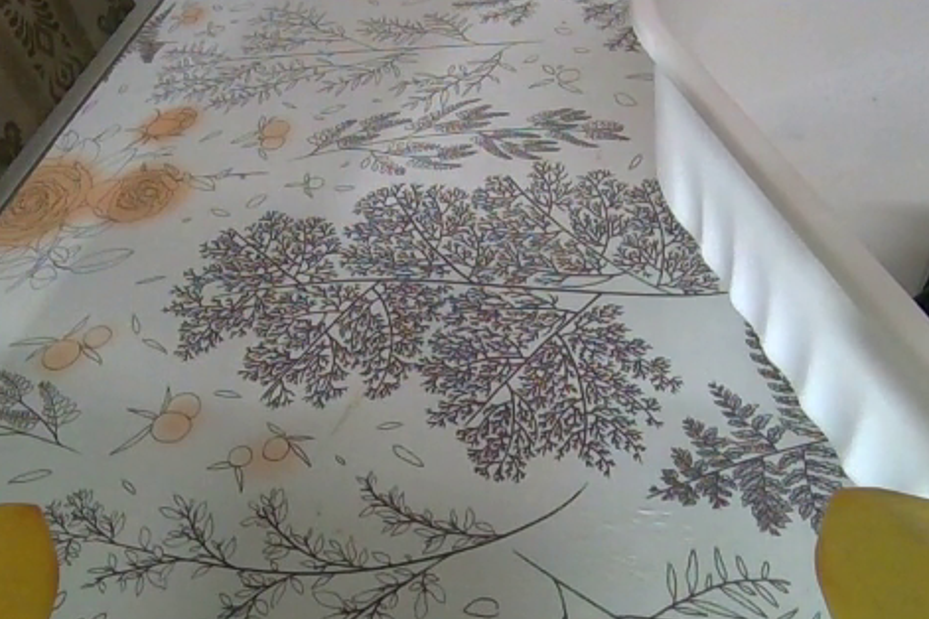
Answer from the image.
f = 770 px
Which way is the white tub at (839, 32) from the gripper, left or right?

right

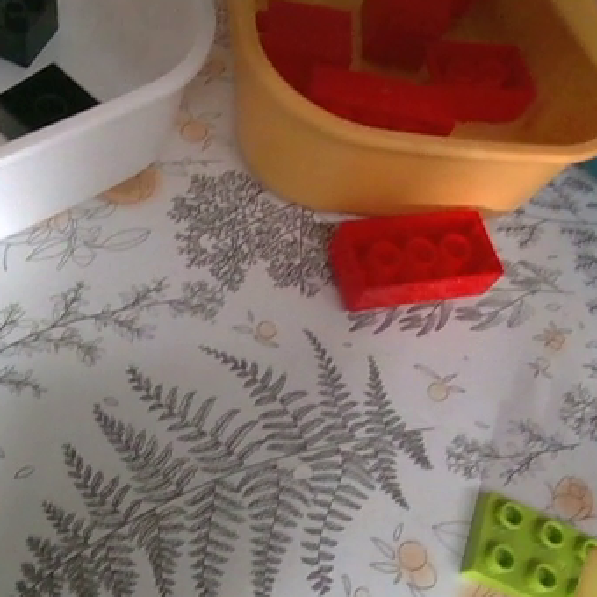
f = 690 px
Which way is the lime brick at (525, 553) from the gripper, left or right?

right

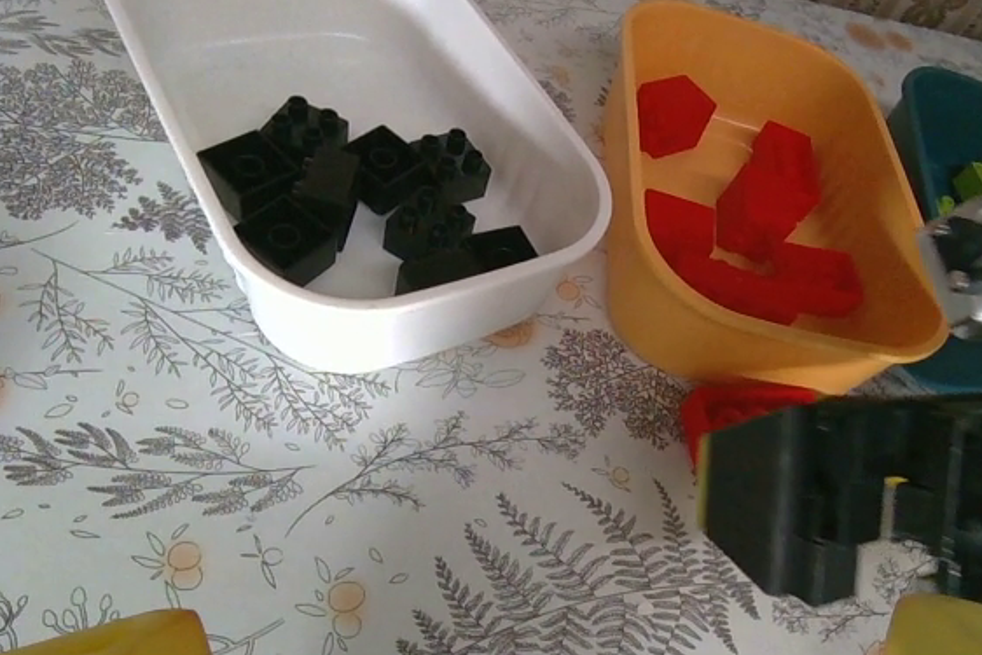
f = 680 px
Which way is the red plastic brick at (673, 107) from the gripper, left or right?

right

